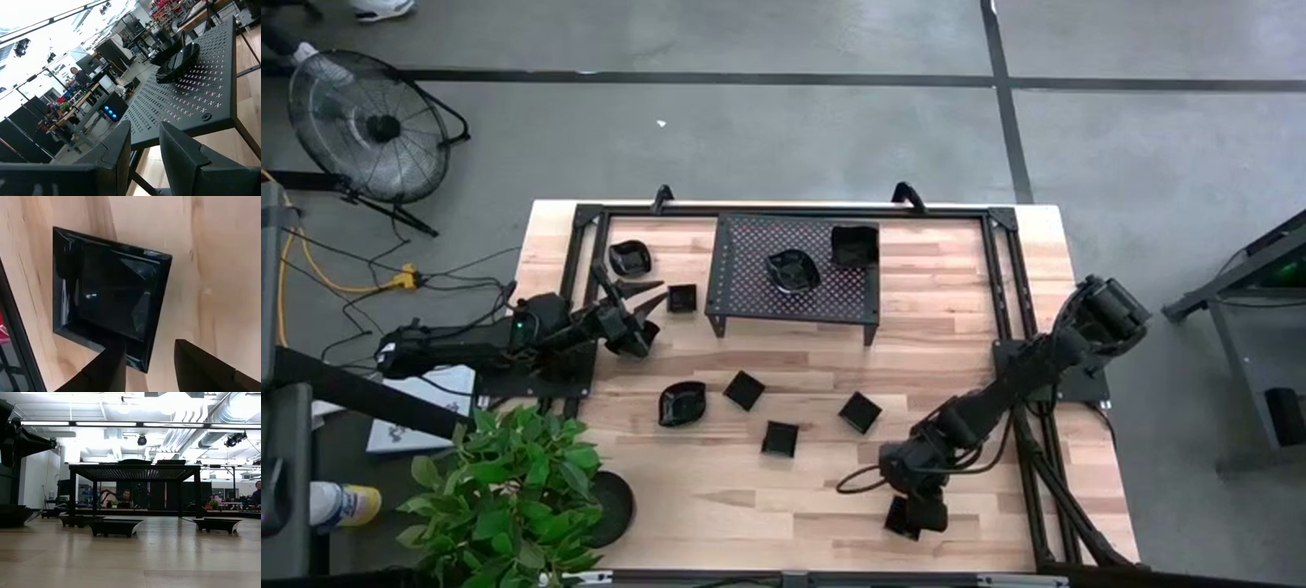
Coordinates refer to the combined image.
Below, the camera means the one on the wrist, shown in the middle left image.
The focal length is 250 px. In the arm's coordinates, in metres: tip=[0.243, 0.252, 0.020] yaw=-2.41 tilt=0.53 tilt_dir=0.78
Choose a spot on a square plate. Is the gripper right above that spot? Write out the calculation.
Square plate: at (109, 294)
Going straight down, the gripper lands at: (175, 325)
Offset right in the picture ≈ -0.033 m
Offset up in the picture ≈ 0.015 m
Picture right, in the arm's axes = (cos(yaw), sin(yaw)) = (cos(-2.41), sin(-2.41)) = (-0.744, -0.668)
Picture up, in the arm's axes = (-sin(yaw), cos(yaw)) = (0.668, -0.744)
Move = offset right × picture right + offset up × picture up = -0.033 × (-0.744, -0.668) + 0.015 × (0.668, -0.744) = (0.035, 0.011) m
New position = tip + move = (0.243, 0.252) + (0.035, 0.011) = (0.278, 0.263) m
Length of the move = √(0.035² + 0.011²) = 0.037 m
Lined up (within 0.02 m)? 0.037 ≥ 0.02, so no
